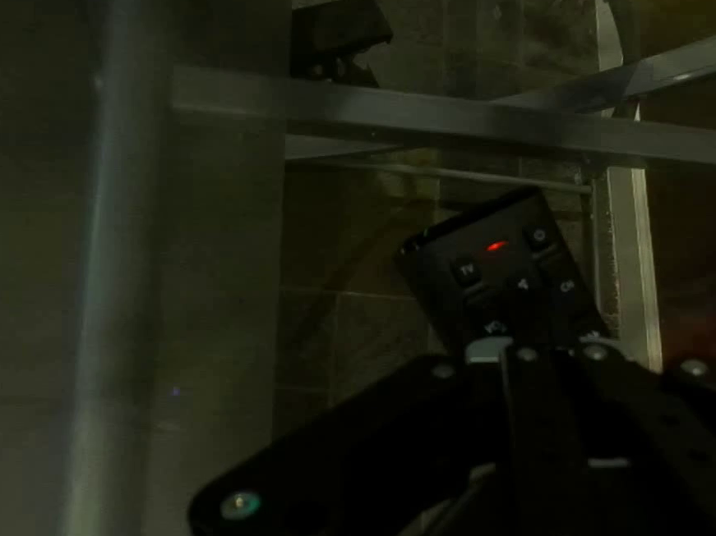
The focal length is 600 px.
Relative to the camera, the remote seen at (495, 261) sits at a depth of 17.4 cm.
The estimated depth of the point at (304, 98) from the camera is 22.1 cm.
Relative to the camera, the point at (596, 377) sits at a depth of 11.5 cm.
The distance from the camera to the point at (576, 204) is 104.2 cm.
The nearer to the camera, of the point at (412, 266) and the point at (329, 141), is the point at (412, 266).
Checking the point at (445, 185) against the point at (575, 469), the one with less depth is the point at (575, 469).
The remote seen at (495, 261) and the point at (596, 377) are 6.4 cm apart.
